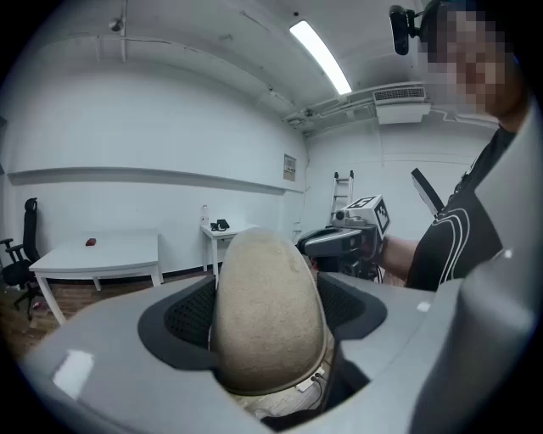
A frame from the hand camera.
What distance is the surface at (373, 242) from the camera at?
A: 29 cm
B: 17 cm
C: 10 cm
B
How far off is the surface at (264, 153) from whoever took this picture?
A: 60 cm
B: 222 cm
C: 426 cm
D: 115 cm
B
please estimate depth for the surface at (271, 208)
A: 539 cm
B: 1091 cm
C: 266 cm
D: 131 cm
C
